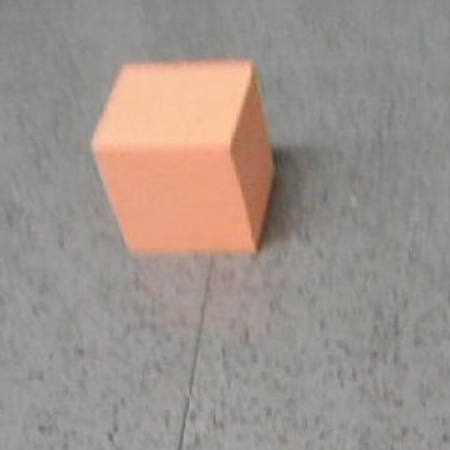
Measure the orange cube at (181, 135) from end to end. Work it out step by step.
Physical size ≈ 8.3 cm
Opposite edges: (179, 64), (186, 252)
Size in pixels = √((186 - 179)² + (252 - 64)²) = 188 px
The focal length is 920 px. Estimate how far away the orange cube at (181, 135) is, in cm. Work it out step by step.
Depth = focal length · physical size / size in pixels = 920 · 8.3 / 188 = 40.6 cm
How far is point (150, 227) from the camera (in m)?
0.417
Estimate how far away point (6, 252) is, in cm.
44.0
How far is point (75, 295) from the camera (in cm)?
41.7
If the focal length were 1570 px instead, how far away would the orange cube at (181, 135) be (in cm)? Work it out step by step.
Depth = focal length · physical size / size in pixels = 1570 · 8.3 / 188 = 69.3 cm
